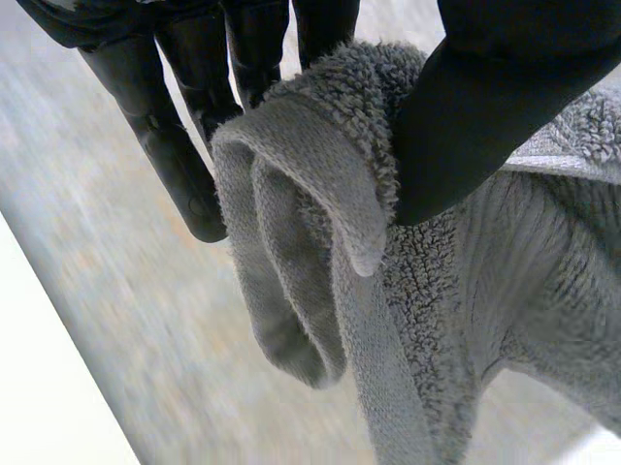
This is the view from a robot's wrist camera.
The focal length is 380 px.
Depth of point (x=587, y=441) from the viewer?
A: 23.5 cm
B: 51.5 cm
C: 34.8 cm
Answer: B: 51.5 cm
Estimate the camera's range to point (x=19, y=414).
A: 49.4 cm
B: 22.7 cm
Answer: A: 49.4 cm
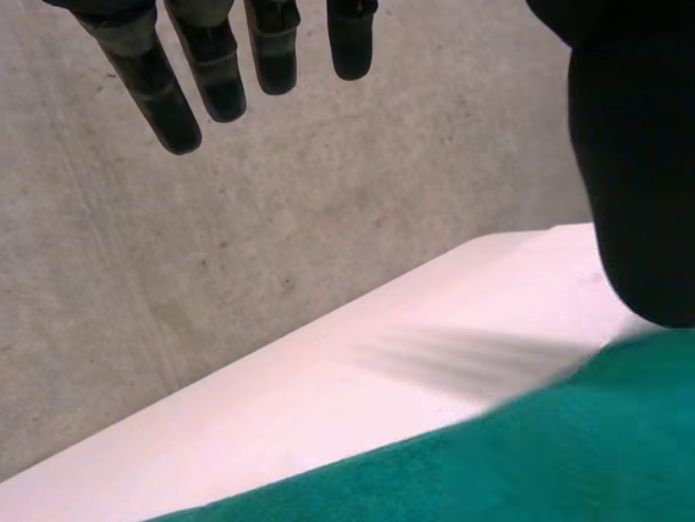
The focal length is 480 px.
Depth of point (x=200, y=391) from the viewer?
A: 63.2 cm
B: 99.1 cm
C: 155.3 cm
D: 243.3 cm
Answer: A: 63.2 cm
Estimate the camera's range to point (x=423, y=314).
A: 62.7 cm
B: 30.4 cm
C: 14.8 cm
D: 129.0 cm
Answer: A: 62.7 cm
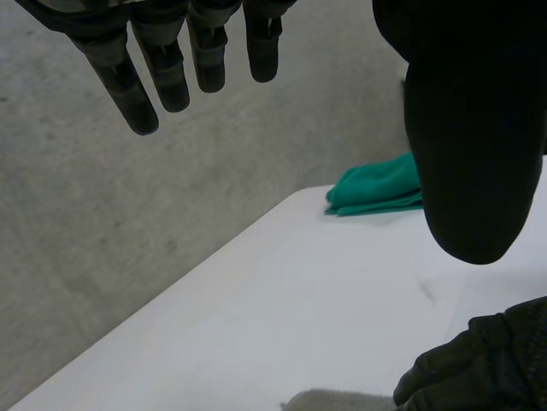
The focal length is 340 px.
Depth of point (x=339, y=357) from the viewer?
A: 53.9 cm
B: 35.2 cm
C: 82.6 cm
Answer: B: 35.2 cm
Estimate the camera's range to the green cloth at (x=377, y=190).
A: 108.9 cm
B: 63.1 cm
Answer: B: 63.1 cm
